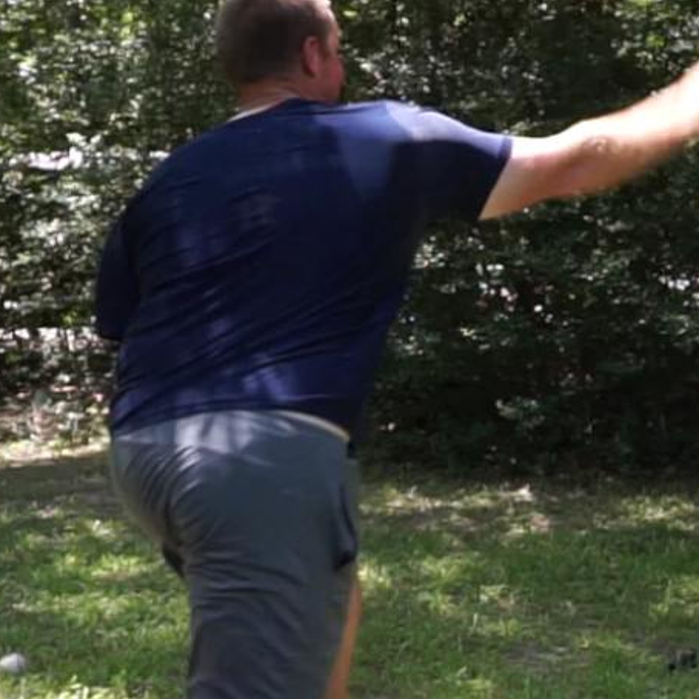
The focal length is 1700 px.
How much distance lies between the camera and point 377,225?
10.8ft

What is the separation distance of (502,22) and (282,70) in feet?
20.8

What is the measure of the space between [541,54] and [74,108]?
3.81 meters

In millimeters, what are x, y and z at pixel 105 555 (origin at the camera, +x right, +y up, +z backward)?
(-1087, -917, -7615)

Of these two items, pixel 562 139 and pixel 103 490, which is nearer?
pixel 562 139

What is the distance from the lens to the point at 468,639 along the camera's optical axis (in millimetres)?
6040

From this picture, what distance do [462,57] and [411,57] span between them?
295 millimetres

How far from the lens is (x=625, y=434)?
9.29 metres

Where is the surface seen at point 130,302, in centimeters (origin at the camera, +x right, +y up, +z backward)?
(-45, 10, -352)

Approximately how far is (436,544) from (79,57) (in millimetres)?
5312

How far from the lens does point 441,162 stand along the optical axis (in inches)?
132

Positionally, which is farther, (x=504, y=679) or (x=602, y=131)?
(x=504, y=679)

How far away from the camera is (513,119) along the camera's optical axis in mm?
9239

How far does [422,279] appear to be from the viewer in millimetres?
9380

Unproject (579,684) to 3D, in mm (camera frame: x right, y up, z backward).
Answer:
(736, -1071, -5409)

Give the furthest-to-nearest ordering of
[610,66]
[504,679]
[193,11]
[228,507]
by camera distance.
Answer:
[193,11] > [610,66] > [504,679] > [228,507]

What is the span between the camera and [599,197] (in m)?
9.02

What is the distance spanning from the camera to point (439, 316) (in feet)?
31.0

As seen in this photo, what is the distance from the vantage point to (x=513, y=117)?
9.24 m

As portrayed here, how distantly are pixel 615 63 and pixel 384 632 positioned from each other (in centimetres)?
427

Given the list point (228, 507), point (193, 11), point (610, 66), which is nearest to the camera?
point (228, 507)

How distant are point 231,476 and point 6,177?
9726 mm

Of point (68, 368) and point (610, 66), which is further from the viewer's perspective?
point (68, 368)
